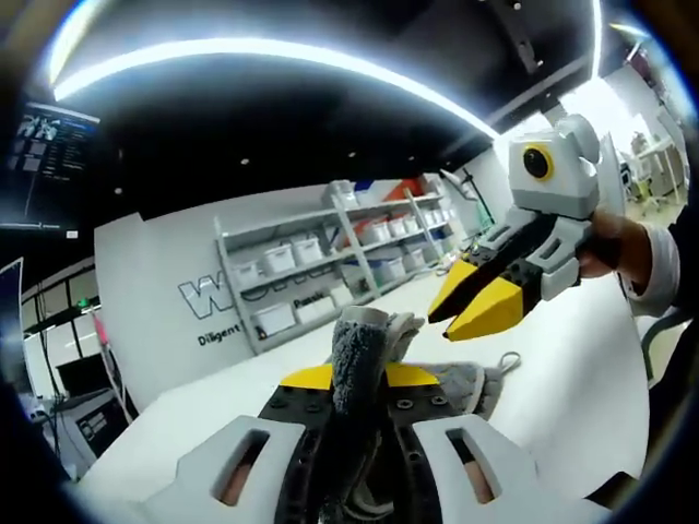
From the lens, the spot at (187,214) is about 2.5 meters away.
From where the picture was taken, the spot at (330,317) is about 2.6 meters away.
The camera is separated from the spot at (496,168) by 4.6 meters.
The spot at (367,189) appears at a camera distance of 4.5 meters.
